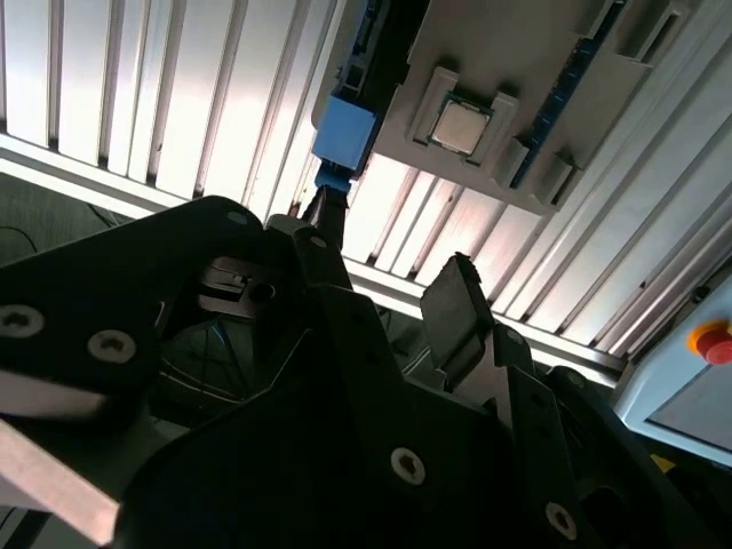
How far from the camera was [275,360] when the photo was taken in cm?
9.9

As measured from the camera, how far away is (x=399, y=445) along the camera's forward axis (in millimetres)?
67

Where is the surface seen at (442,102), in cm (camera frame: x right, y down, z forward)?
(5.5, -12.1, 32.1)

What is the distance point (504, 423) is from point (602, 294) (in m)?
0.387

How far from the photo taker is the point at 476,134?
32.8 centimetres

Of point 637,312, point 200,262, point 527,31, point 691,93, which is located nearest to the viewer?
point 200,262

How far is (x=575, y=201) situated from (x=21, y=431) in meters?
0.393

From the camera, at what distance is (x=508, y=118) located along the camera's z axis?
32.4cm

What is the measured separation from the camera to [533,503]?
68mm

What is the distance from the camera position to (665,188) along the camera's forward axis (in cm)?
36.3

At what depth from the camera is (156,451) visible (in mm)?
64

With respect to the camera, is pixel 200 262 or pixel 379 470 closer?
pixel 379 470

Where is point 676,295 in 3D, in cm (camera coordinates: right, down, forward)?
(28.9, 2.2, 41.5)

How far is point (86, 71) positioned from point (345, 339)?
1.198 ft

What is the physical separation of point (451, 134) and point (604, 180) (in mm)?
137

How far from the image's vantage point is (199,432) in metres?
0.063

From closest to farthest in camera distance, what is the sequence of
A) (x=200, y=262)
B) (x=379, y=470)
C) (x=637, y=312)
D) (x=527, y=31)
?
(x=379, y=470) < (x=200, y=262) < (x=527, y=31) < (x=637, y=312)

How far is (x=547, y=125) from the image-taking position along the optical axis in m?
0.315

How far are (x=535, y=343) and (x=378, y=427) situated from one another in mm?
427

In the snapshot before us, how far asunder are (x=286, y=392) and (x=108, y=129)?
37.2 cm

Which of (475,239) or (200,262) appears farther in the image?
(475,239)

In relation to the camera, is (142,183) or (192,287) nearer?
(192,287)

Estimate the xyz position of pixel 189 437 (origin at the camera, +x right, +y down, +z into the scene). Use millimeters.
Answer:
(-24, 23, 62)
